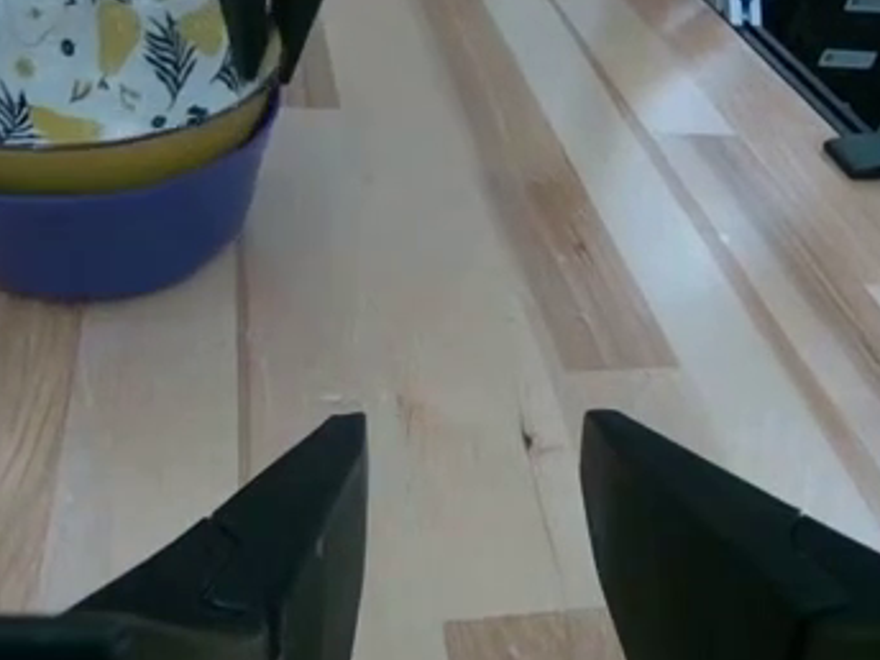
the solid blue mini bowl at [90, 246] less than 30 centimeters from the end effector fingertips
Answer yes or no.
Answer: yes
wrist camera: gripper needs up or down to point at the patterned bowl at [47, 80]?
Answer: up
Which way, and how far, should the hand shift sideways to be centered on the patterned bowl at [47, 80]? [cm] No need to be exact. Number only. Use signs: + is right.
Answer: -13
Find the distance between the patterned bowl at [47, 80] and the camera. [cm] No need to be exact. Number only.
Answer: 27
